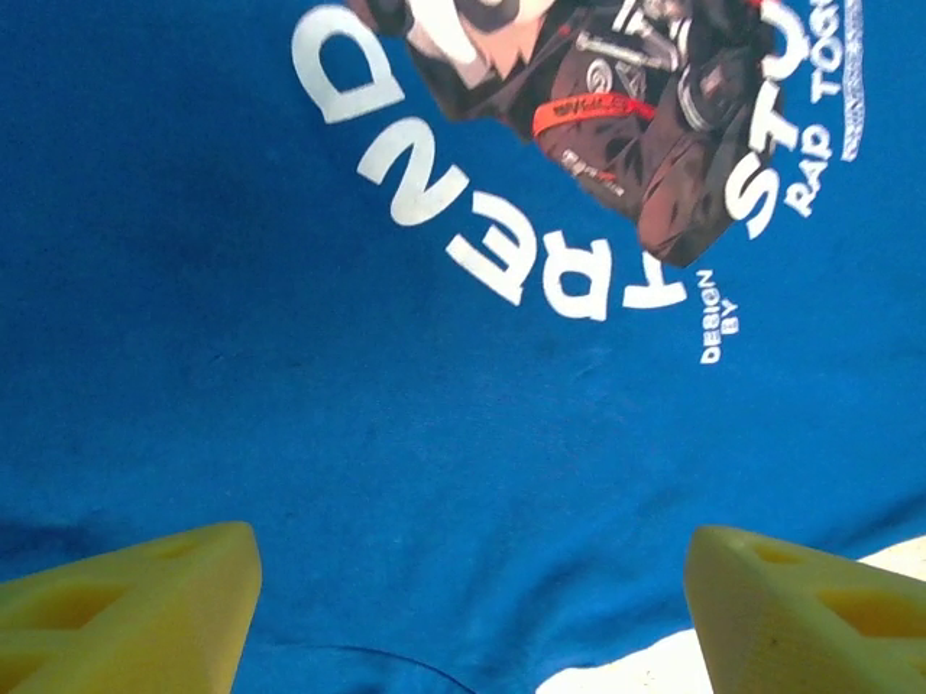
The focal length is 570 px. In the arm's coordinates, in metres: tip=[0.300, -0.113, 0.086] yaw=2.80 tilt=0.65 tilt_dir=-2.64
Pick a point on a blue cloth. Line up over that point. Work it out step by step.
Blue cloth: pixel (436, 435)
Going straight down, the gripper lands at: (354, 466)
Offset right in the picture ≈ 0.025 m
Offset up in the picture ≈ 0.007 m
Picture right, in the arm's axes = (cos(yaw), sin(yaw)) = (cos(2.80), sin(2.80)) = (-0.942, 0.335)
Picture up, in the arm's axes = (-sin(yaw), cos(yaw)) = (-0.335, -0.942)
Move = offset right * picture right + offset up * picture up = 0.025 * (-0.942, 0.335) + 0.007 * (-0.335, -0.942) = (-0.026, 0.002) m
Goal = tip + move = (0.300, -0.113) + (-0.026, 0.002) = (0.274, -0.111) m
Distance to move = sqrt((-0.026)^2 + 0.002^2) = 0.026 m
Lined up already (within 0.02 m)? 0.026 >= 0.02, so no
